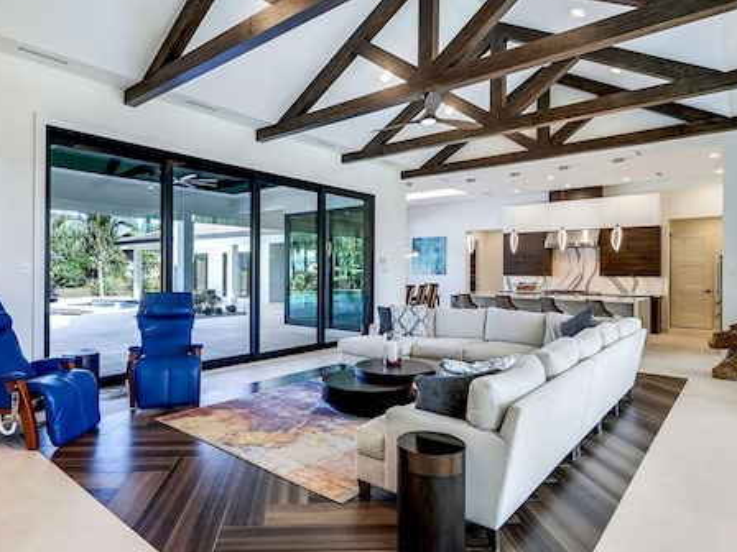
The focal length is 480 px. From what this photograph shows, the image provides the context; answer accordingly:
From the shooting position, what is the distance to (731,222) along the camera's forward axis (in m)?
7.43

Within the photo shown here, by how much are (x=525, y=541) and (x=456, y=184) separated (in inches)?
351

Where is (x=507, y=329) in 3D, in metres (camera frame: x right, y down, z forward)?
(1.71, 0.67, 6.15)

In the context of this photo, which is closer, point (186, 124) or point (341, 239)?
point (186, 124)

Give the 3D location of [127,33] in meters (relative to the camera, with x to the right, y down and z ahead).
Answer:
(-2.37, -2.37, 4.57)

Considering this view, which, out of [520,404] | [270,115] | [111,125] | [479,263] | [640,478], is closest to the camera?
[520,404]

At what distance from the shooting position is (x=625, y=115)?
732 cm

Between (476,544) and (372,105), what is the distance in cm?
466

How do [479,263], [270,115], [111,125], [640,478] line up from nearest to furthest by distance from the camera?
[640,478] → [111,125] → [270,115] → [479,263]

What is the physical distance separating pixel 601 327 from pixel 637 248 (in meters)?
7.25

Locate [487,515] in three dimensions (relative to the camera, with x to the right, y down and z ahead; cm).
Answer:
(57, 117, 238)

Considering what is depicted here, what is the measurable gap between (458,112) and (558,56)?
297cm

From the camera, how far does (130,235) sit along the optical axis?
560cm

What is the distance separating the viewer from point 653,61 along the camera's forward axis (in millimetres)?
5639

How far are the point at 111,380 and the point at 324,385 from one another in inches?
107

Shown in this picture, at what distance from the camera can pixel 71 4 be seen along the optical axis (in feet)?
13.5

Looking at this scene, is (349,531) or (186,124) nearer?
(349,531)

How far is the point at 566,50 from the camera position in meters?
4.41

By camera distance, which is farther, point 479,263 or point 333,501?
point 479,263

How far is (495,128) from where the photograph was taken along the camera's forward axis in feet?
21.3

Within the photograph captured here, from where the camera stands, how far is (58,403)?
132 inches

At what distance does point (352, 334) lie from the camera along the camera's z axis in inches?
349

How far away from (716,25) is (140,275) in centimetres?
648
